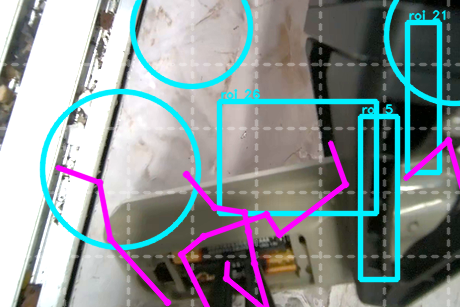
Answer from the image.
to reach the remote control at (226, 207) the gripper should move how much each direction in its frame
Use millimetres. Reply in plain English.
That's 3 millimetres left, 25 millimetres up and 6 millimetres forward.

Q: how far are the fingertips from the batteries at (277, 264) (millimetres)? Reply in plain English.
16 millimetres.

